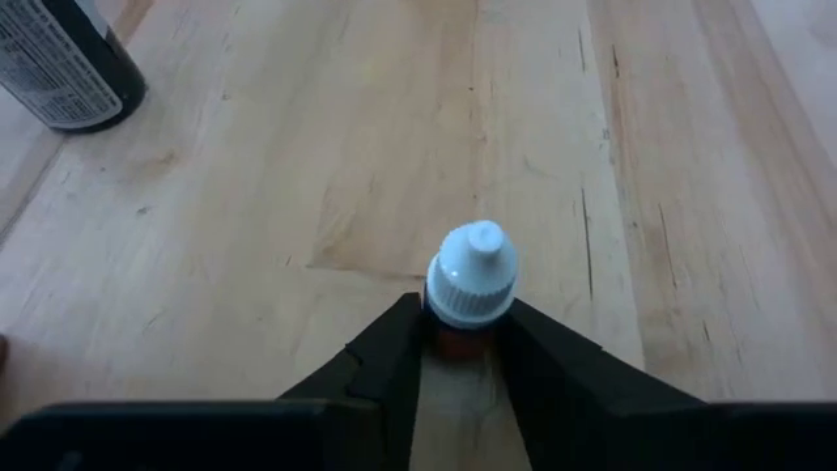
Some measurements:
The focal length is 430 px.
For the little dropper bottle at (471,278), the width is 2 centimetres.
The estimated distance from the bench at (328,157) to the little dropper bottle at (471,278) is 8 centimetres.
The picture puts the dark bottle at (66,66) at a depth of 12 centimetres.
Of the two, the bench and the little dropper bottle at (471,278), the farther is the bench.
